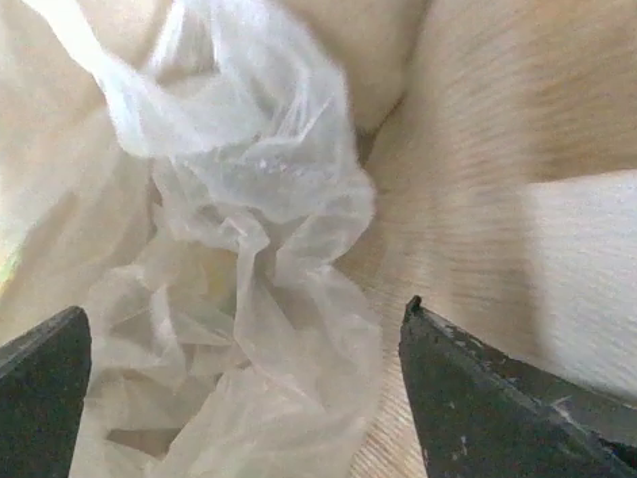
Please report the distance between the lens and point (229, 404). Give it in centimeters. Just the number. 23.8
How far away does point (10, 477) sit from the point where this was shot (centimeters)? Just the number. 9.1
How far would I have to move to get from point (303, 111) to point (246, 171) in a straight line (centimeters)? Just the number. 3.3
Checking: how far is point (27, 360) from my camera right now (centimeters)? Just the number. 9.9
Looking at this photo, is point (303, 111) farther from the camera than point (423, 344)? Yes.
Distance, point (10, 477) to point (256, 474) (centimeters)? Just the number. 14.7
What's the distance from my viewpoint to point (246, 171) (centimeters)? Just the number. 23.1
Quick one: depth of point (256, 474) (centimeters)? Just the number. 22.6
